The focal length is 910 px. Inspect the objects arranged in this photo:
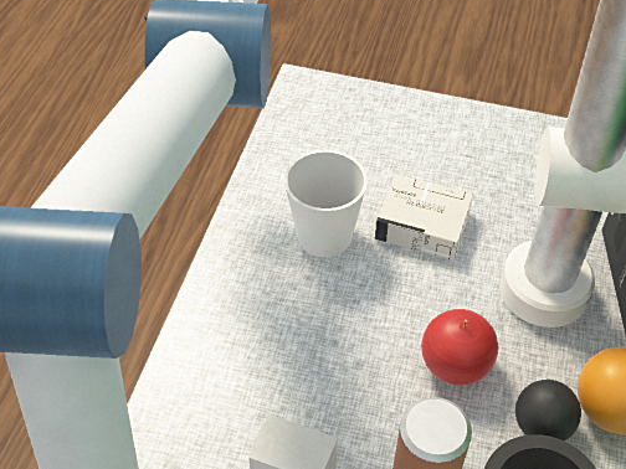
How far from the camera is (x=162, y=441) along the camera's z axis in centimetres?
79.8

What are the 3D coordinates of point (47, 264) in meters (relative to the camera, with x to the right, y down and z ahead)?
(-0.122, 0.014, 0.423)

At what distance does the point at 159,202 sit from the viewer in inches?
20.60

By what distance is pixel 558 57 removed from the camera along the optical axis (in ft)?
7.878

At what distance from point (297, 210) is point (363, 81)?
0.952ft

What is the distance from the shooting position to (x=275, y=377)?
839mm

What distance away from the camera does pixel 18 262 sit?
0.423 m

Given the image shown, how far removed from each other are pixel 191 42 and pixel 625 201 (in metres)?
0.376

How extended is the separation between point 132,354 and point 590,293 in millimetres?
1152

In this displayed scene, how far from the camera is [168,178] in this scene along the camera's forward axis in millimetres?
528

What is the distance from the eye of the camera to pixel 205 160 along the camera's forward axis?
2.152 m

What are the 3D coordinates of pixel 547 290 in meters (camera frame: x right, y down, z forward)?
(0.224, 0.054, 0.858)

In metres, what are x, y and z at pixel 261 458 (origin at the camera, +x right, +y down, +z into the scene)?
(-0.041, 0.180, 0.726)

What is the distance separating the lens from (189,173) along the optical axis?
2126 mm

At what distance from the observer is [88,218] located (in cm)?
44.0
